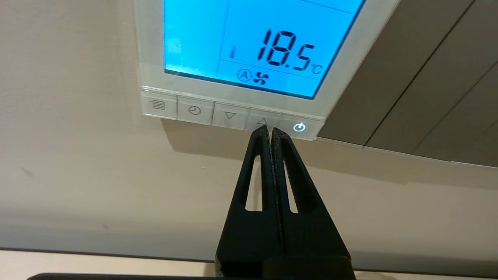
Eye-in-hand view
Of point <429, 43> and point <368, 112>, the more distant from the viewpoint is point <368, 112>.
The small white buttons @ <230, 116> are at a depth of 4.6 inches.
Along the camera's viewing axis, point <382, 160> is 6.7 inches out.
Judging by eye, point <177, 146> is 6.2 inches from the camera.
The depth of point <62, 226> is 9.3 inches.
In this image, the depth of point <153, 154> is roughly 6.4 inches.
